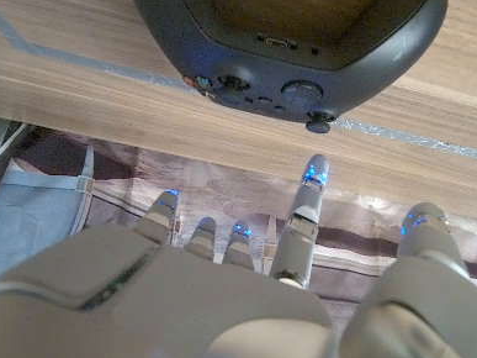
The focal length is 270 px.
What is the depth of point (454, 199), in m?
0.482
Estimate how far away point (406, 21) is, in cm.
12.4
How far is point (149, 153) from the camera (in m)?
0.526
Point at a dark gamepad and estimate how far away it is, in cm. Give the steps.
Location: (282, 78)
Endpoints: (163, 50), (424, 50)
Size in the image = 424 - 163 = 261 px
Physical size ≈ 13.4 cm
Depth = focal length × physical size / size in the image = 270 × 13.4 / 261 = 13.9 cm
